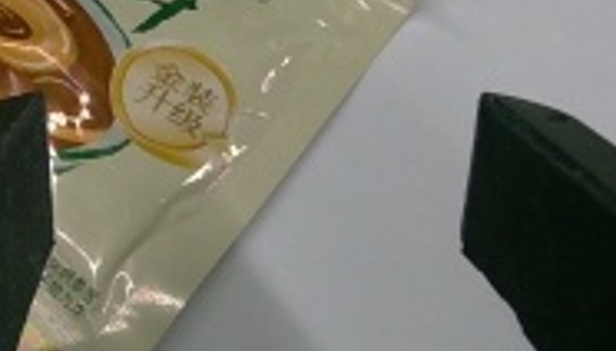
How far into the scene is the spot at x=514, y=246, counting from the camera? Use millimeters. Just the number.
94
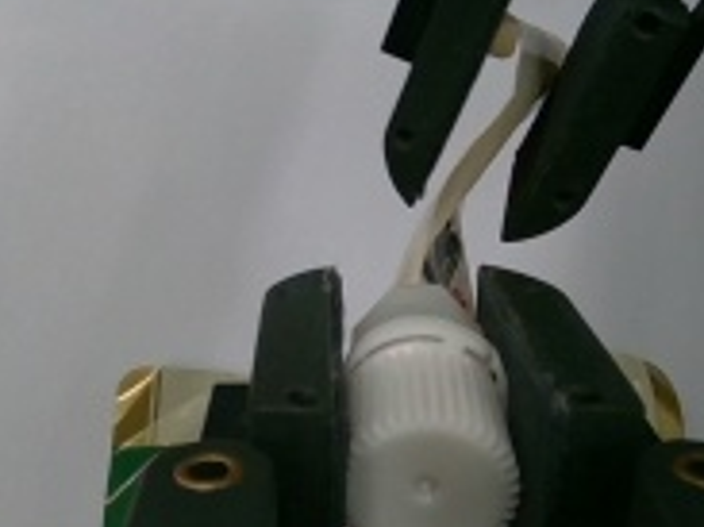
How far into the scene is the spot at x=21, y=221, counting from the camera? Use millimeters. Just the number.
319
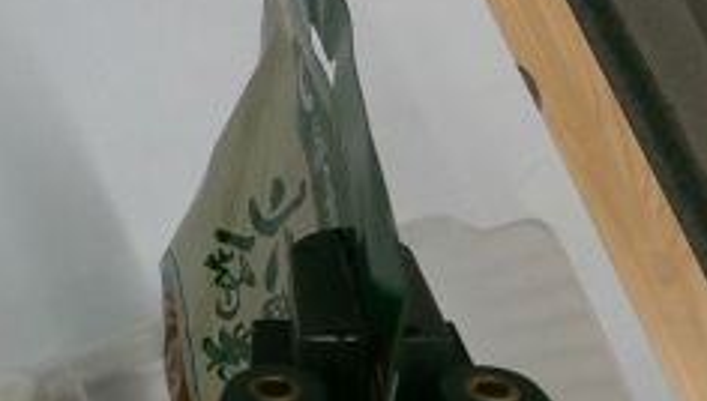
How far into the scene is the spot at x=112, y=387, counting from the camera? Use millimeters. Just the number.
268
